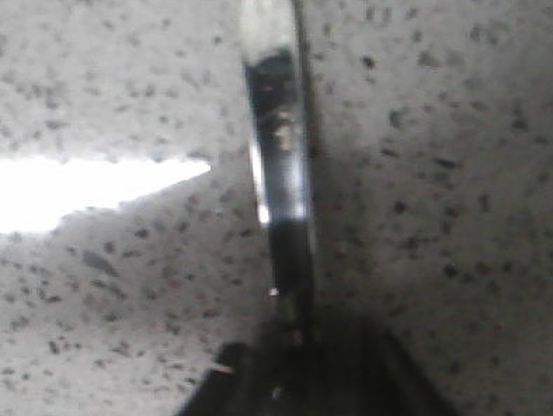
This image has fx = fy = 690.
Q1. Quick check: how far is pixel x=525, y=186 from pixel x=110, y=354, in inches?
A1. 3.1 inches

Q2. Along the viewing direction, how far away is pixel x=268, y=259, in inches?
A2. 4.7 inches

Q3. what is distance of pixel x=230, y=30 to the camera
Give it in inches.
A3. 4.3 inches

